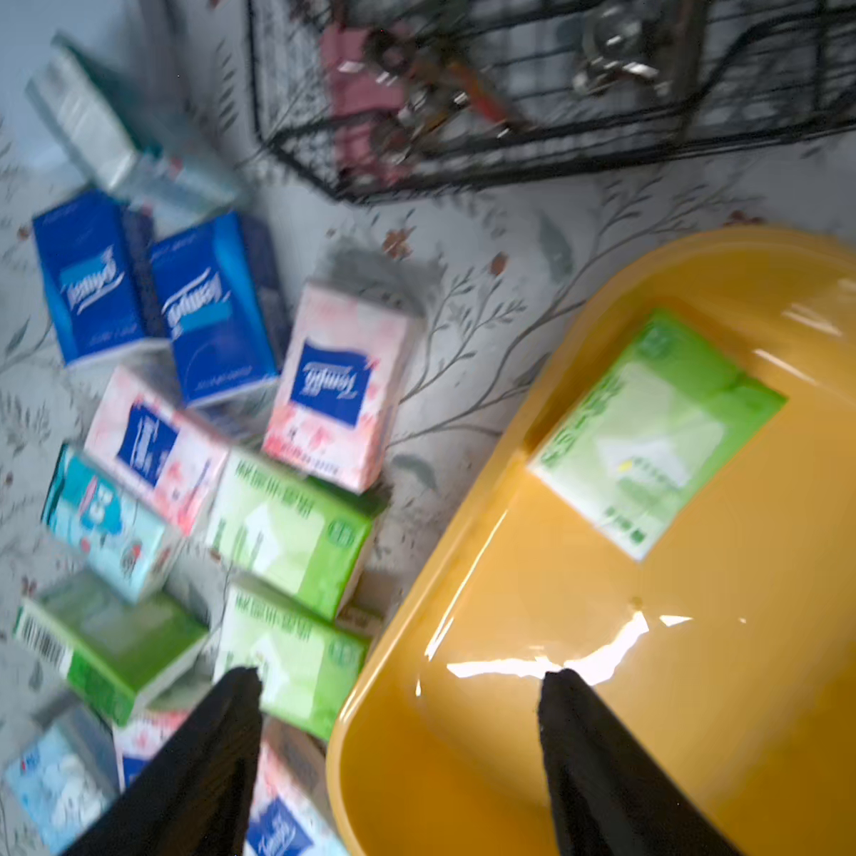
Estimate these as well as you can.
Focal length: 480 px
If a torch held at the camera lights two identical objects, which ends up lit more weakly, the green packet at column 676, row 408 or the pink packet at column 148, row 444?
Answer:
the pink packet
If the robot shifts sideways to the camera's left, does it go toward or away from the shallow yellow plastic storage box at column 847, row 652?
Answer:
away from
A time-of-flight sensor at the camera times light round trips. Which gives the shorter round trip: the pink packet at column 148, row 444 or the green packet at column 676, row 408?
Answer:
the green packet
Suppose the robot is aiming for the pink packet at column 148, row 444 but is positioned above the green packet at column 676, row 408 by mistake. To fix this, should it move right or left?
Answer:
left
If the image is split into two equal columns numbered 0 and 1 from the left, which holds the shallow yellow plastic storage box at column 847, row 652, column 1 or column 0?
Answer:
column 1
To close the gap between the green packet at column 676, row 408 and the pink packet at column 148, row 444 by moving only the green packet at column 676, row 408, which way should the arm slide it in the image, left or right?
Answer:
left
